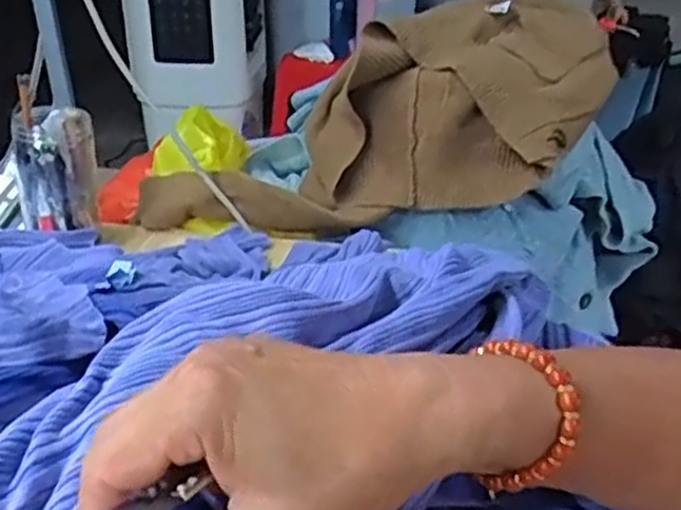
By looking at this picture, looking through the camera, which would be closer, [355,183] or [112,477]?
[112,477]

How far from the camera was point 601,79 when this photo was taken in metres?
0.921

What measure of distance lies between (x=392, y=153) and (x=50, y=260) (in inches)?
15.82

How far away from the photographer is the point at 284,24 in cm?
268.3

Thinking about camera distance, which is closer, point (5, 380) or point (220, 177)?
point (5, 380)

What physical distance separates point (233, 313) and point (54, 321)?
25.0cm

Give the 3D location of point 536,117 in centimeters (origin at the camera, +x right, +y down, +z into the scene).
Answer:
(21.9, -15.4, 88.2)

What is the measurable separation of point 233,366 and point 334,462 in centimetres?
4.5

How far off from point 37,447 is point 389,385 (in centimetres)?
14.2

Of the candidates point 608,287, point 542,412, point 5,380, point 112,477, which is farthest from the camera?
point 608,287

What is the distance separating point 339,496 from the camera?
24.5 centimetres

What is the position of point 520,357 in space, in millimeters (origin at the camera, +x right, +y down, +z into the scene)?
(69, 39, 301)

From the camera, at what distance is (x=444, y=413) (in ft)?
0.859

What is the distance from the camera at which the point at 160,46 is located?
225.0 cm

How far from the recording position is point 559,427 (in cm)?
28.2

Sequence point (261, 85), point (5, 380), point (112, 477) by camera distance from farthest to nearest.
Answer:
point (261, 85)
point (5, 380)
point (112, 477)

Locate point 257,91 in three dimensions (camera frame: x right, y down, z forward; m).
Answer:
(-0.260, -0.515, 2.447)

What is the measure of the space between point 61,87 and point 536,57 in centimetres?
54.1

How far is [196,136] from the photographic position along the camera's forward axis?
3.385ft

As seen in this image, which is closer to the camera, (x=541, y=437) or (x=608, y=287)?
(x=541, y=437)

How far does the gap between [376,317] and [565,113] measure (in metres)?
0.602

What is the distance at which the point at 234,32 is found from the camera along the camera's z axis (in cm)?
227.7

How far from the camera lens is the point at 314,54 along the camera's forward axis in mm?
2159
